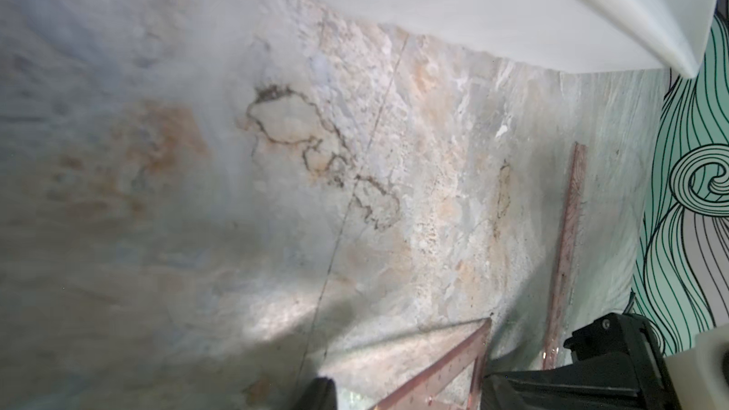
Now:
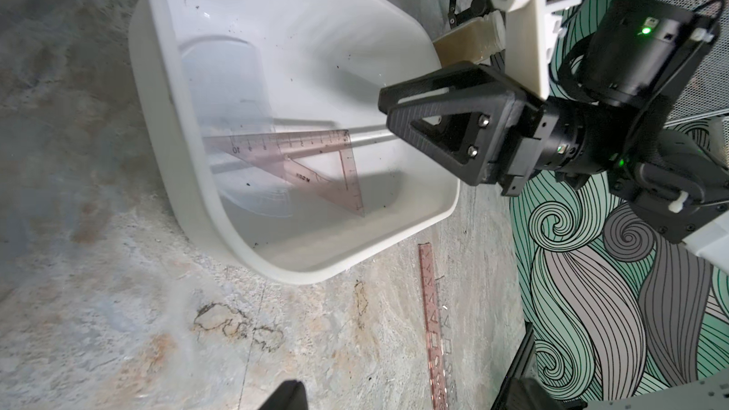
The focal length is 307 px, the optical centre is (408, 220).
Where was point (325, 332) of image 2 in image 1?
[454, 226]
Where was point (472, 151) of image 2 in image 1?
moved
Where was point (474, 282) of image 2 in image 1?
[608, 224]
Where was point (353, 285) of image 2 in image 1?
[499, 165]
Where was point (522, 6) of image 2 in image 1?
moved
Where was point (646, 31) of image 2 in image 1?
moved
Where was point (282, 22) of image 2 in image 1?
out of view
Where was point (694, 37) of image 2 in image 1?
moved
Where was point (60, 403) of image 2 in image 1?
out of view
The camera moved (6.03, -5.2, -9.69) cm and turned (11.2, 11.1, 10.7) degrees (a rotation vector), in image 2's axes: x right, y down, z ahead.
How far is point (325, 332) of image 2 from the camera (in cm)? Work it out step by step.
Match in image 1: (454, 226)
Lens distortion: small
Without the rotation = (454, 226) rotated by (-11.2, -11.1, -10.7) degrees = (401, 283)
Disparity in x = 401 - 325 = 76 px
Pixels from centre = 401 - 408 = -7 px
Depth = (focal length * move right - pixels from centre * move ahead) / disparity = (307 * 6.03 - (-7) * (-9.69)) / 76 = (1851.21 - 67.83) / 76 = 1783.38 / 76 = 23.5 cm
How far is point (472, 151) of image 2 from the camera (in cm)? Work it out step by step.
Match in image 1: it moved, so can't triangulate
Estimated depth ≈ 22.6 cm
